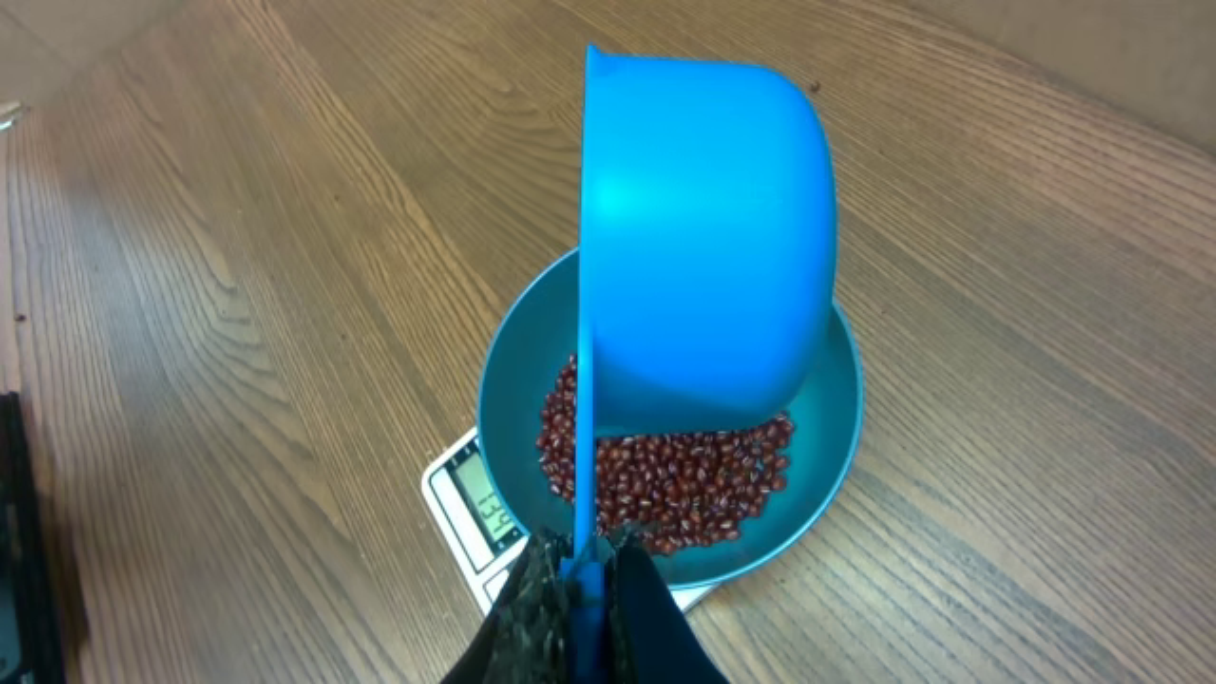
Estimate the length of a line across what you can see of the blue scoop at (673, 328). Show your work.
Actual size ≈ 4.2 cm
Endpoints: (580, 325), (823, 333)
Size in the image = √((823 - 580)² + (333 - 325)²) = 243 px
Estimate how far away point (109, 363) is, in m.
0.509
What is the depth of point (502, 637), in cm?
6.1
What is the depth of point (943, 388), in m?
0.334
